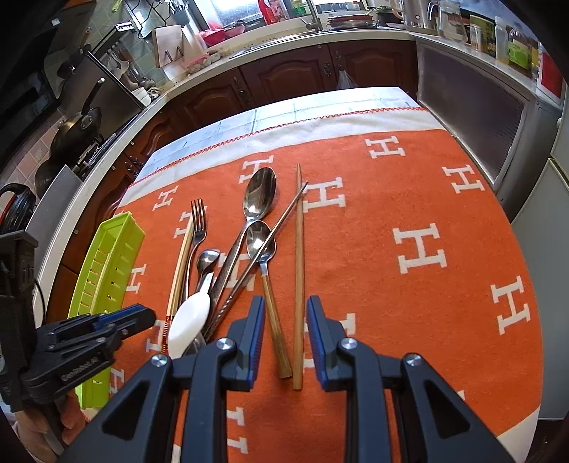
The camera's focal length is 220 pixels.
Question: For this image, determine the depth of the wooden-handled spoon located at x=265, y=264. I need it in mm. A rough figure will do.
Answer: 196 millimetres

Question: Tell me how far into the scene the point at x=162, y=212 sits, measured from the camera. I need it in mm. A rough figure will do.
Answer: 307 millimetres

